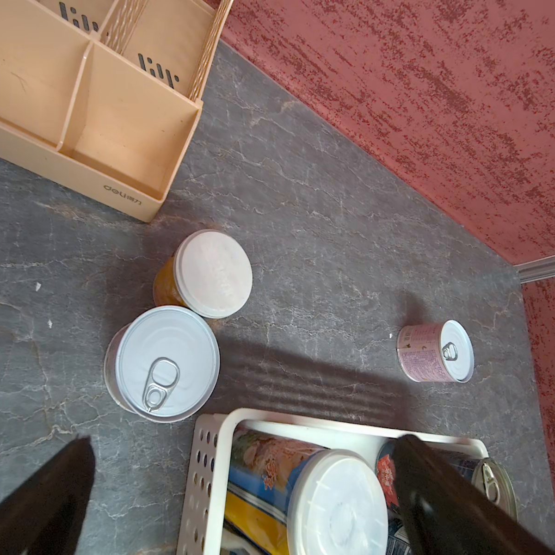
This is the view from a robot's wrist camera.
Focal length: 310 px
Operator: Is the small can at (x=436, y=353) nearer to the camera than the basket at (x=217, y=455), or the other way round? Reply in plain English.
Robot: Measured from the camera, the closer of the basket at (x=217, y=455) and the small can at (x=436, y=353) is the basket.
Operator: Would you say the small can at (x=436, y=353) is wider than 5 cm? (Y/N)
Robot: Y
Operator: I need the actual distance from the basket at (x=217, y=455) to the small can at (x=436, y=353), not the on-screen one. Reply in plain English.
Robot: The actual distance between the basket at (x=217, y=455) and the small can at (x=436, y=353) is close to 32.9 cm.
